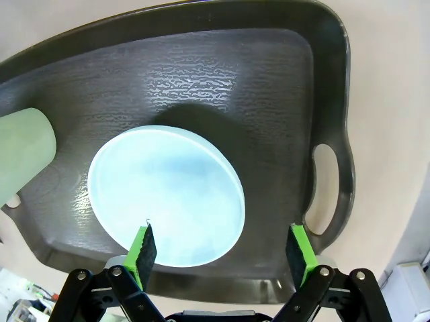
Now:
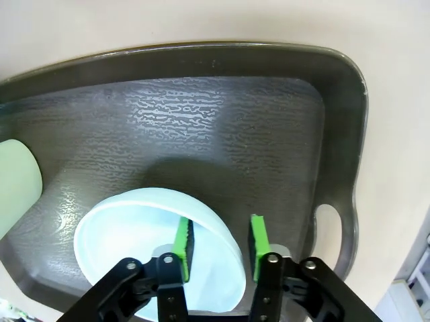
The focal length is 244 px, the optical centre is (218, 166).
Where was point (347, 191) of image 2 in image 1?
[339, 128]
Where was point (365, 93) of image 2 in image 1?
[344, 35]
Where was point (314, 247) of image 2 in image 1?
[315, 190]
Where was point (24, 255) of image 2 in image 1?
[41, 221]
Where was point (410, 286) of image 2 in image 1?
[424, 270]
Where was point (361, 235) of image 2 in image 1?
[362, 183]
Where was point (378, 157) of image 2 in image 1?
[371, 102]
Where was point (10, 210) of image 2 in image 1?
[30, 163]
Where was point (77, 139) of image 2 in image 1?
[94, 95]
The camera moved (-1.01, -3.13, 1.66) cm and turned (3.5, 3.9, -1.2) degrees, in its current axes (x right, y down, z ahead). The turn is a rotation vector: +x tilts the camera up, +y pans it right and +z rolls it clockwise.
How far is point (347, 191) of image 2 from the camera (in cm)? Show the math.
In image 1: (339, 128)
Lens distortion: too large to triangulate
Depth ≈ 14.2 cm
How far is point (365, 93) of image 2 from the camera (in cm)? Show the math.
In image 1: (344, 35)
Lens distortion: too large to triangulate
Depth ≈ 11.4 cm
